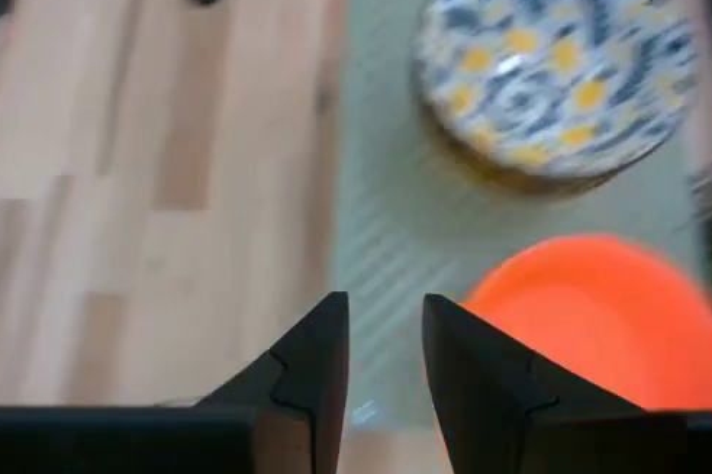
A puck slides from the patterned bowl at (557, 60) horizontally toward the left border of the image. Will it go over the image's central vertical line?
yes
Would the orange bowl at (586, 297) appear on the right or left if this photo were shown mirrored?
left
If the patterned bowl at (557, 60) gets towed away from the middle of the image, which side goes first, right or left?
right
